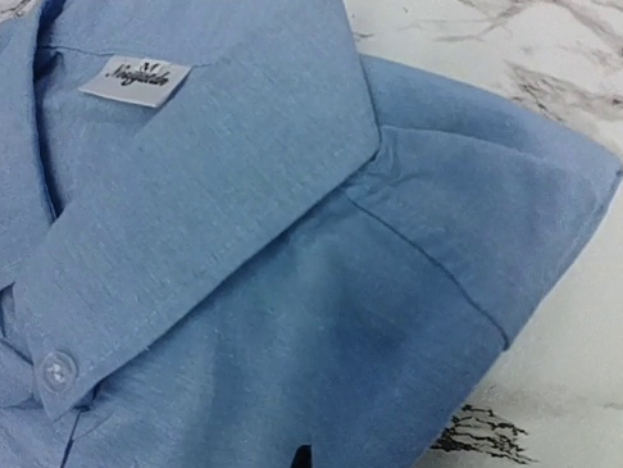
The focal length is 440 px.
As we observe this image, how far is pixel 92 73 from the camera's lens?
0.447ft

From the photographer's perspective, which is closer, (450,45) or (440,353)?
(440,353)

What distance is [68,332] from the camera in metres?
0.113

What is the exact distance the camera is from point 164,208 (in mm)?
113

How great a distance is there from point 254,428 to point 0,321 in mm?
102

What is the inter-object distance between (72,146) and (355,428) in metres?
0.122

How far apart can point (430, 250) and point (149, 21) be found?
0.121 m

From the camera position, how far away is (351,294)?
112 mm

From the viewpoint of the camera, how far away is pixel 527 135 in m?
0.115

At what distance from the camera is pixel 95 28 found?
0.143 meters

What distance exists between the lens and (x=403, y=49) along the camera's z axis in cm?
14.0

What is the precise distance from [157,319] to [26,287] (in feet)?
0.160

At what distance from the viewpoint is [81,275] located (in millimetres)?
114

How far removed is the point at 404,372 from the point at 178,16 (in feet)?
0.430

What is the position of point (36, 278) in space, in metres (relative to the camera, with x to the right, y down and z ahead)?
(-0.084, 0.013, 0.117)

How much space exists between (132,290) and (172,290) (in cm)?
1.2

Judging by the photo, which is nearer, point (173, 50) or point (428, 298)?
point (428, 298)

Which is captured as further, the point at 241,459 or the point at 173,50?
the point at 173,50

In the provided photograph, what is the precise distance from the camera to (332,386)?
106 mm

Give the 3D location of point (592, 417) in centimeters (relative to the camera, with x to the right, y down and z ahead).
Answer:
(8.4, 5.4, 10.5)

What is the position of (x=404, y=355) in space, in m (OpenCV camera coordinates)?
(0.023, 0.030, 0.103)
